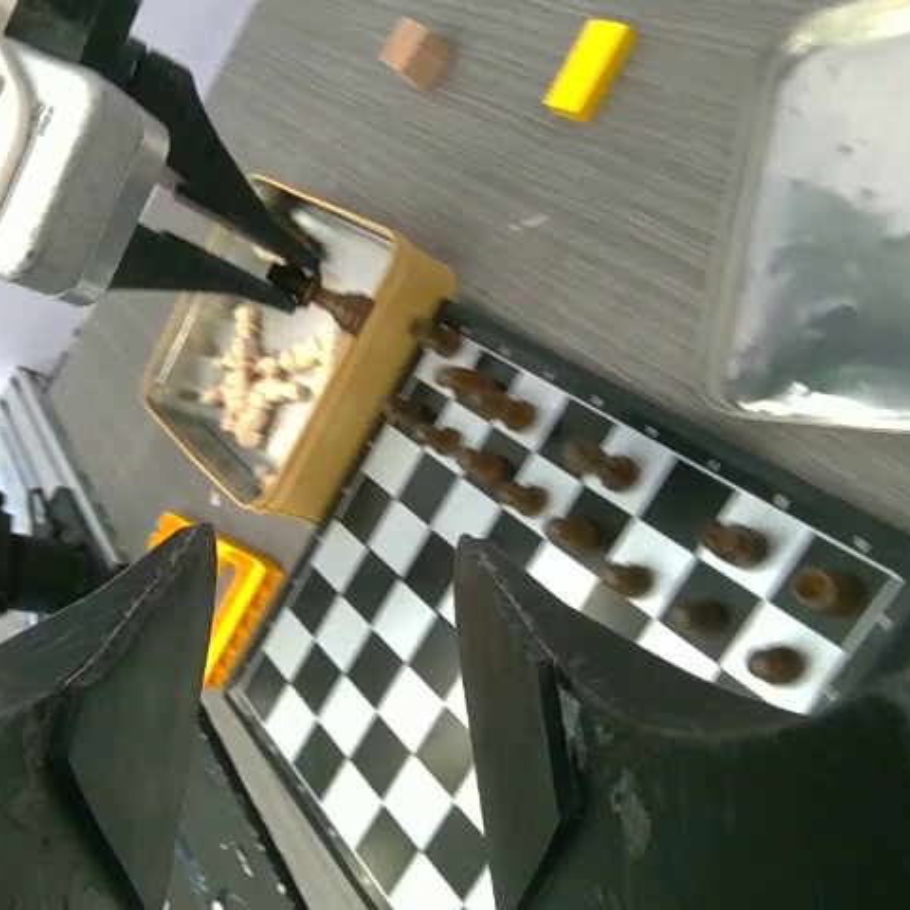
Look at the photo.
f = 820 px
Range to the board at (344, 687) in inches?
about 17.9 in
